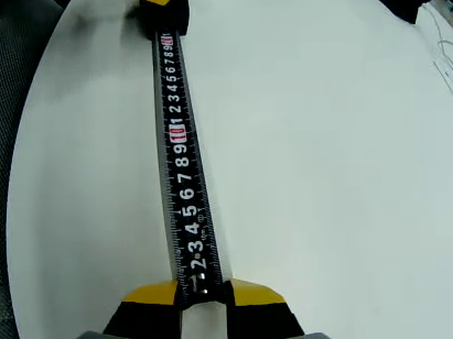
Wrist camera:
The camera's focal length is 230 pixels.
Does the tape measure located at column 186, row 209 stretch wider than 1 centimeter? Yes.
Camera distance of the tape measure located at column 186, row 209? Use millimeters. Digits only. 128
